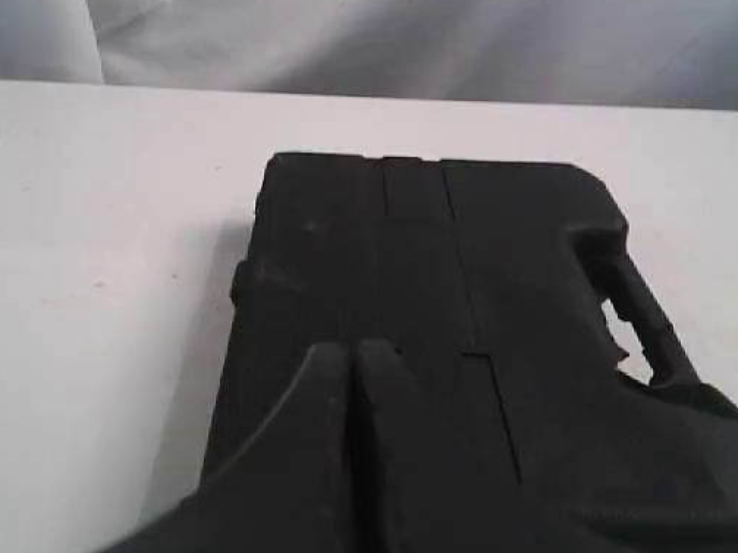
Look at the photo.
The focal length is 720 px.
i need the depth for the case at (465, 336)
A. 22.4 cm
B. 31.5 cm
B
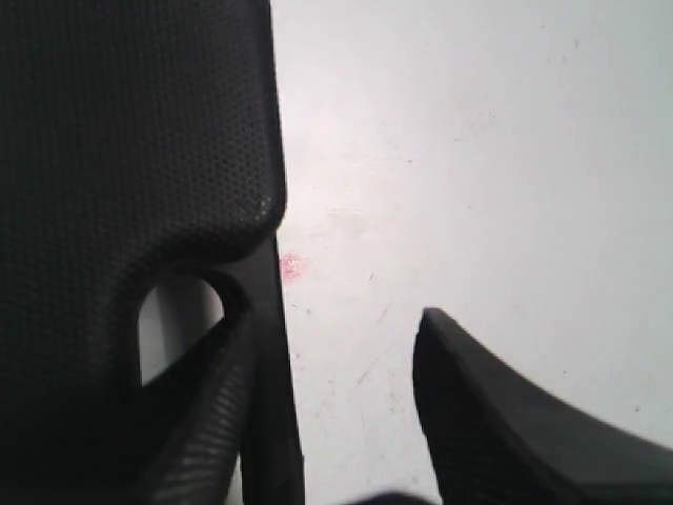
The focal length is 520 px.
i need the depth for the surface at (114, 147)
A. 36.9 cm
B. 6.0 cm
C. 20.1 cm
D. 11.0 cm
D
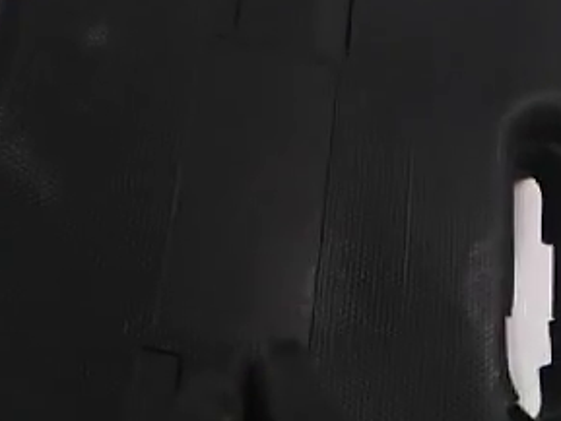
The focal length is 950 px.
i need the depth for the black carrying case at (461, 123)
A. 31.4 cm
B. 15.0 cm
A
